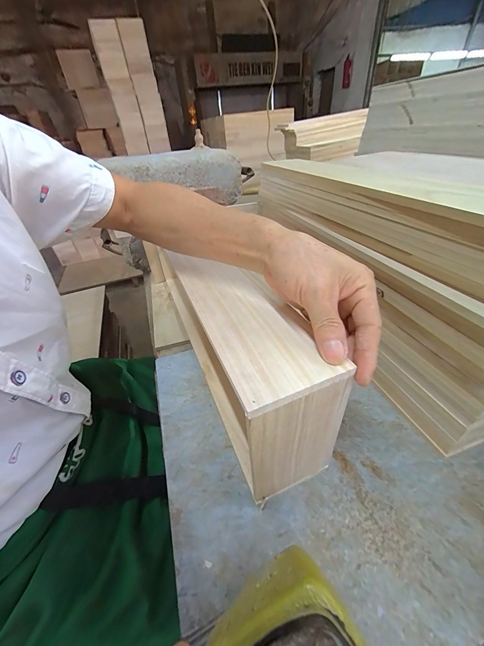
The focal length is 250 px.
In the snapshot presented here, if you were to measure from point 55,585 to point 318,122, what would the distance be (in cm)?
148.5

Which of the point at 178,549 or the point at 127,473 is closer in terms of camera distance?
the point at 178,549

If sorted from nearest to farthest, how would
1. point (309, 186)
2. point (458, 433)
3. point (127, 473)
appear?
point (458, 433) → point (127, 473) → point (309, 186)

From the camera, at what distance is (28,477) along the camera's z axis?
0.718 feet

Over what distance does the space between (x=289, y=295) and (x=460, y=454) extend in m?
0.279

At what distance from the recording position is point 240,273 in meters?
0.317

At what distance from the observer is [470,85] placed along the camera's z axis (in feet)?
1.494

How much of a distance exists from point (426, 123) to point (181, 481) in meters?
0.801

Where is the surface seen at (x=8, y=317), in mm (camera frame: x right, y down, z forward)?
(-182, -5, 197)

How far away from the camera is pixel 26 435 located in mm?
229

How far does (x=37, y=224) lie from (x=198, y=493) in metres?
0.327

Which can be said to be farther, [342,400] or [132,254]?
[132,254]

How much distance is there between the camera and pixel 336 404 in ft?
0.683

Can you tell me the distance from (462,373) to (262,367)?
0.669ft

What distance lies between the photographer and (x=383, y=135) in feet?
2.125

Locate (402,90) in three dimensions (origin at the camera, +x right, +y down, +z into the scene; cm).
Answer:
(37.0, -53.7, 58.5)

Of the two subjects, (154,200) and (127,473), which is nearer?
(154,200)

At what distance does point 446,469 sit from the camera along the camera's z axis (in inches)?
10.94

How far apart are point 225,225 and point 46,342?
0.206 meters

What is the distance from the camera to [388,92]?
0.622 metres

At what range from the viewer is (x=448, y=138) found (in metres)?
0.510

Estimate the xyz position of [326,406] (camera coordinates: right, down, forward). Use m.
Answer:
(0.067, 0.066, 0.202)

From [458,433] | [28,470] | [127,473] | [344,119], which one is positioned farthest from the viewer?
[344,119]
